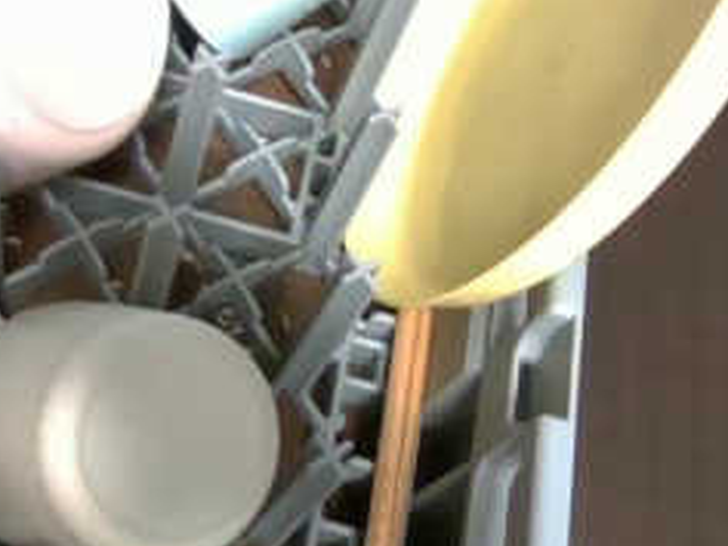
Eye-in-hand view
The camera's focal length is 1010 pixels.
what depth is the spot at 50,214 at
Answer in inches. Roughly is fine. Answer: It's about 13 inches away.
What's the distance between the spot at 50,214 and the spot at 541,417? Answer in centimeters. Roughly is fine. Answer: I'd say 18 centimeters.
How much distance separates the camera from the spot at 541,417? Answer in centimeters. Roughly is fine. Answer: I'd say 26 centimeters.
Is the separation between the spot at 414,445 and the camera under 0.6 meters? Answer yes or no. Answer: Yes.
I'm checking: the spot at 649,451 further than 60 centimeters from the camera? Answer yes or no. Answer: No.
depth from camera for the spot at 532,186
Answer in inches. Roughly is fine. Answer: I'd estimate 12 inches.
